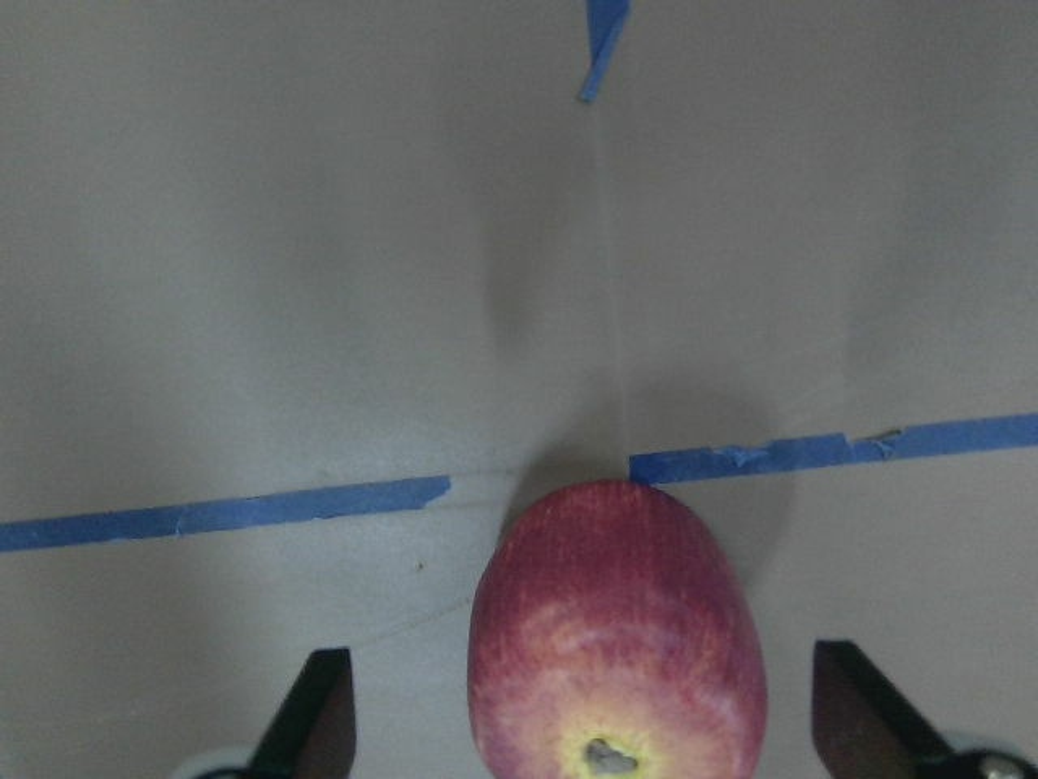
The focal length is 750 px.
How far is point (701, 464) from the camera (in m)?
0.21
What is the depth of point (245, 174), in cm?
18.8
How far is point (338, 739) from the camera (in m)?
0.14
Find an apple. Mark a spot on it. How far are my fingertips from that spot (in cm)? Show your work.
Where the fingertips would meet: pixel (577, 661), depth ≈ 16.0 cm
Apple: pixel (618, 666), depth ≈ 15.7 cm
Ahead = object depth - fingertip depth = 15.7 - 16.0 = -0.3 cm
Right of the fingertips ≈ 0.8 cm
Down from the fingertips ≈ 0.0 cm
Straight-line distance = sqrt(ahead^2 + right^2 + down^2) = sqrt((-0.3)^2 + 0.8^2 + 0.0^2) = 0.9 cm
